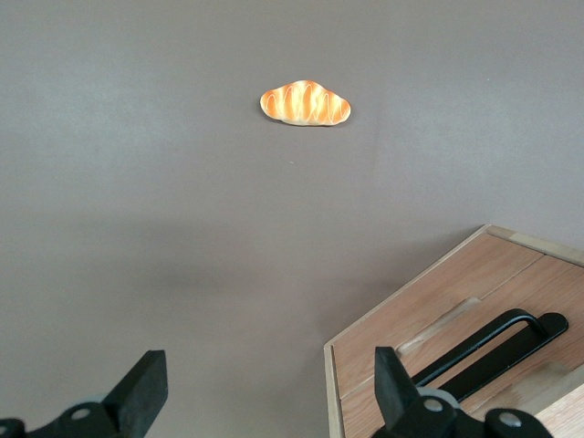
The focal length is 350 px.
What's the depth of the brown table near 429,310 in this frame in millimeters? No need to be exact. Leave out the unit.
463
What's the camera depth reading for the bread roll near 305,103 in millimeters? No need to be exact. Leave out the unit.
519
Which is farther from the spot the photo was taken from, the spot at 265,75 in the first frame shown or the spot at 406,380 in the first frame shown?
spot at 265,75 in the first frame shown
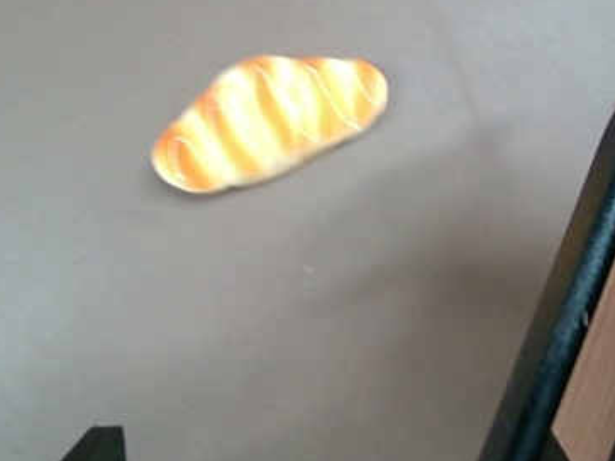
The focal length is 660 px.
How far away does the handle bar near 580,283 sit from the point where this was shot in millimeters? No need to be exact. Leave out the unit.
121
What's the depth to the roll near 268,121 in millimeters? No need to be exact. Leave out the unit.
358
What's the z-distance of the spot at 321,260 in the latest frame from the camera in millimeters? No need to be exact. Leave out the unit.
386
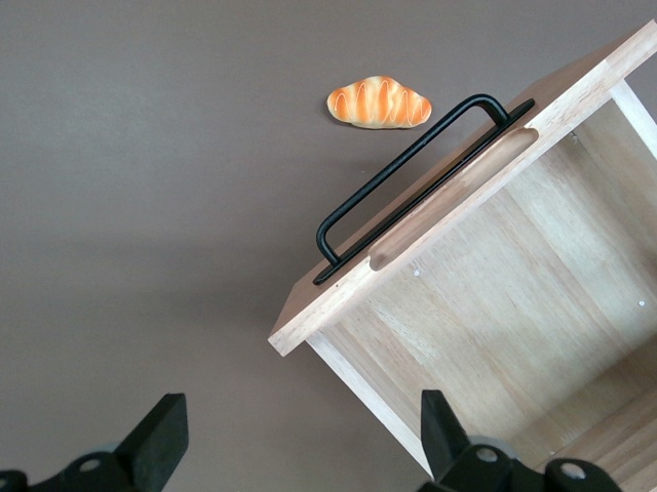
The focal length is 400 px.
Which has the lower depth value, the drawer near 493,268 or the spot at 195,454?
drawer near 493,268
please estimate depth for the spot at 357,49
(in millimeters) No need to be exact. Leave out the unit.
519
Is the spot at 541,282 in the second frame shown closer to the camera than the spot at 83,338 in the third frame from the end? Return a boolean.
true
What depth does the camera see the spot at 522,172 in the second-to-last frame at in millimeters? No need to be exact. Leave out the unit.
381
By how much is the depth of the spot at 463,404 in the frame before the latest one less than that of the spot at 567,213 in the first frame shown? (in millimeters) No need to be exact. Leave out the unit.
166
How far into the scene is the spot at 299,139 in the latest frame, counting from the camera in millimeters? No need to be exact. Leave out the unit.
540
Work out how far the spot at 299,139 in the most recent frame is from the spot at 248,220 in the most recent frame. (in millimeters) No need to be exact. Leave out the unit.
132
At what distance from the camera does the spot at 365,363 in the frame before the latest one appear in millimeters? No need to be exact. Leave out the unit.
385
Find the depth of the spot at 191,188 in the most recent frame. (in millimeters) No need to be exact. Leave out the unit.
555
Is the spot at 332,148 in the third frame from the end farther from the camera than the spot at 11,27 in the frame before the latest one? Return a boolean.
true
